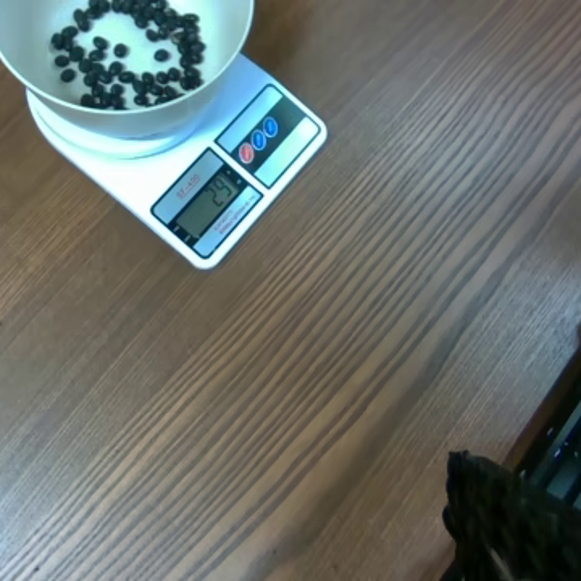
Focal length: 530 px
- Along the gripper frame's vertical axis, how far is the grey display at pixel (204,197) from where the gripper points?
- It's 1.3 in down.
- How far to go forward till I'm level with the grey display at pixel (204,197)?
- 11.9 in in the pointing direction.
